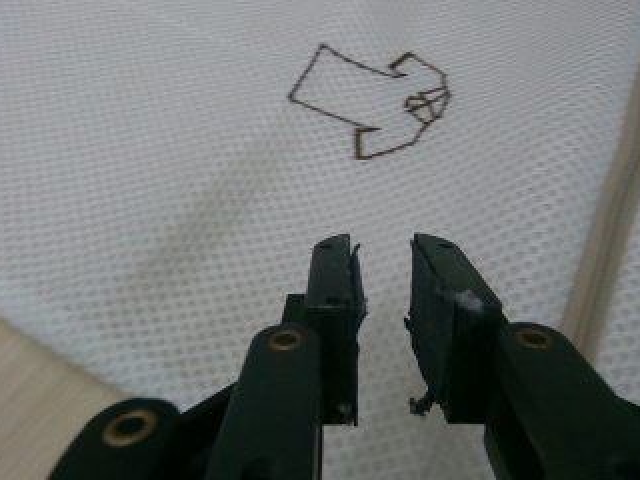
how far away is point x=407, y=427 from the camera in this shot
A: 2 inches
B: 8 inches
C: 3 inches
D: 5 inches
D: 5 inches
Say which is more distant from the camera: point x=117, y=97 or point x=403, y=439.
A: point x=117, y=97
B: point x=403, y=439
A: point x=117, y=97
Please report the distance between the lens and point x=79, y=167.
A: 12 inches
B: 4 inches
C: 20 inches
D: 7 inches
D: 7 inches
Not the pixel distance, the real one: how far is point x=117, y=97 from point x=407, y=427?
A: 37 inches
B: 7 inches
C: 12 inches
D: 21 inches
B: 7 inches
Point x=465, y=439 and point x=79, y=167: distance?
A: 25 inches
B: 3 inches
C: 13 inches
D: 7 inches
D: 7 inches
Which sits closer to the camera, point x=465, y=439 or point x=575, y=255, in this frame?
A: point x=465, y=439
B: point x=575, y=255
A: point x=465, y=439
